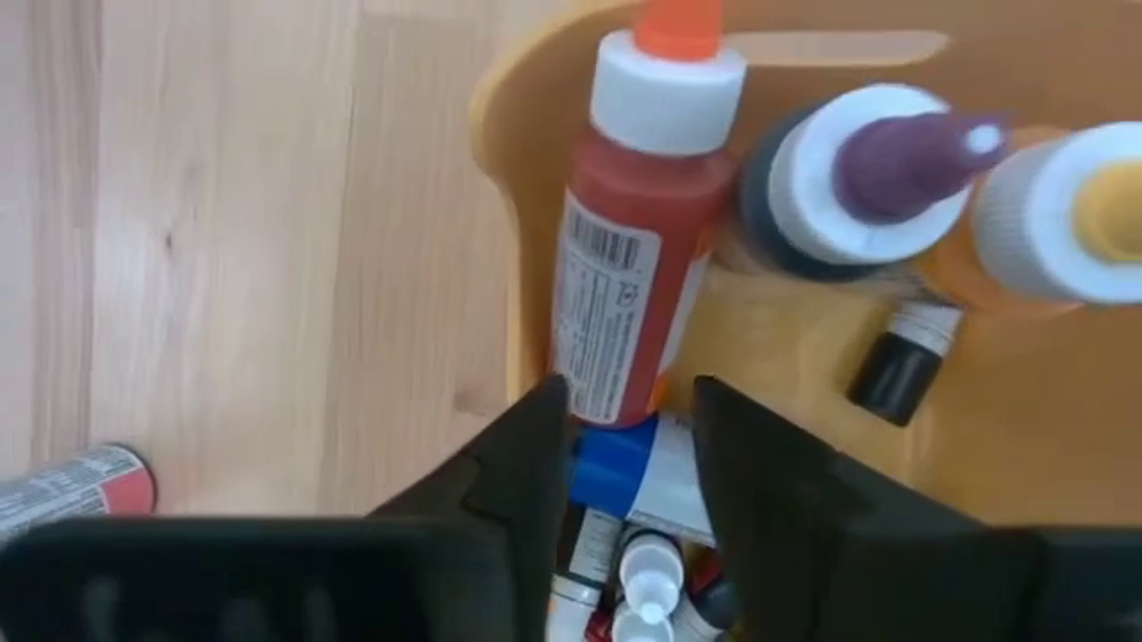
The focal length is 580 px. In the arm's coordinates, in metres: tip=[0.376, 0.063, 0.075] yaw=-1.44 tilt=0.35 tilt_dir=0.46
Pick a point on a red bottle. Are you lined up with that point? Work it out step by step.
Red bottle: pixel (628, 252)
Spot straight below the gripper: (628, 388)
Error right in the picture ≈ 0.000 m
Error up in the picture ≈ 0.032 m
Picture right, in the arm's axes = (cos(yaw), sin(yaw)) = (cos(-1.44), sin(-1.44)) = (0.130, -0.991)
Picture up, in the arm's axes = (-sin(yaw), cos(yaw)) = (0.991, 0.130)
Move = error right · picture right + error up · picture up = 0.000 · (0.130, -0.991) + 0.032 · (0.991, 0.130) = (0.032, 0.004) m
New position = tip + move = (0.376, 0.063) + (0.032, 0.004) = (0.408, 0.067) m
Length of the move = √(0.032² + 0.004²) = 0.032 m
Lined up (within 0.02 m)? 0.032 ≥ 0.02, so no
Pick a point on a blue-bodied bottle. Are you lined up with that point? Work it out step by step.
Blue-bodied bottle: pixel (616, 468)
Spot straight below the gripper: (628, 388)
Error right in the picture ≈ -0.003 m
Error up in the picture ≈ -0.024 m
Picture right, in the arm's axes = (cos(yaw), sin(yaw)) = (cos(-1.44), sin(-1.44)) = (0.130, -0.991)
Picture up, in the arm's axes = (-sin(yaw), cos(yaw)) = (0.991, 0.130)
Move = error right · picture right + error up · picture up = -0.003 · (0.130, -0.991) + (-0.024) · (0.991, 0.130) = (-0.024, 0.000) m
New position = tip + move = (0.376, 0.063) + (-0.024, 0.000) = (0.352, 0.063) m
Length of the move = √((-0.024)² + 0.000²) = 0.024 m
Lined up (within 0.02 m)? 0.024 ≥ 0.02, so no
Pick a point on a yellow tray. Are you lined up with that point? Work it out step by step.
Yellow tray: pixel (768, 382)
Spot straight below the gripper: (628, 388)
Error right in the picture ≈ 0.044 m
Error up in the picture ≈ -0.004 m
Picture right, in the arm's axes = (cos(yaw), sin(yaw)) = (cos(-1.44), sin(-1.44)) = (0.130, -0.991)
Picture up, in the arm's axes = (-sin(yaw), cos(yaw)) = (0.991, 0.130)
Move = error right · picture right + error up · picture up = 0.044 · (0.130, -0.991) + (-0.004) · (0.991, 0.130) = (0.002, -0.044) m
New position = tip + move = (0.376, 0.063) + (0.002, -0.044) = (0.378, 0.019) m
Length of the move = √(0.002² + (-0.044)²) = 0.044 m
Lined up (within 0.02 m)? 0.044 ≥ 0.02, so no
